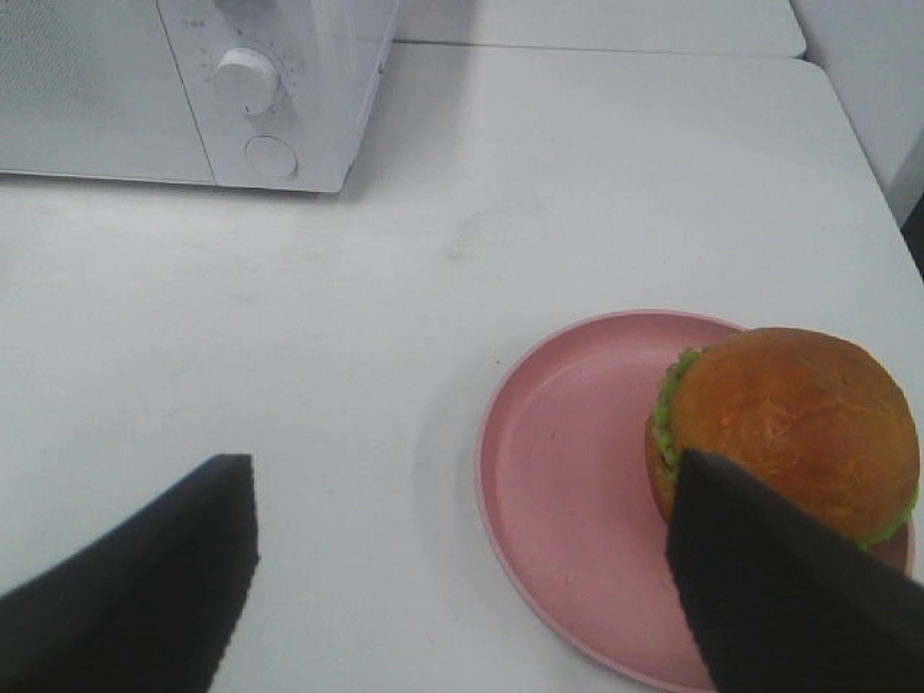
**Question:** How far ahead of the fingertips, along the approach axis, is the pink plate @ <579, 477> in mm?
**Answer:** approx. 226 mm

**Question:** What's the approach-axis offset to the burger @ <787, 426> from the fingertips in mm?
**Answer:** approx. 151 mm

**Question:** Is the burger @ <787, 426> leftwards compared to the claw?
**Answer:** no

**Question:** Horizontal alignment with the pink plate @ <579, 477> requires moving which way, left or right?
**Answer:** right

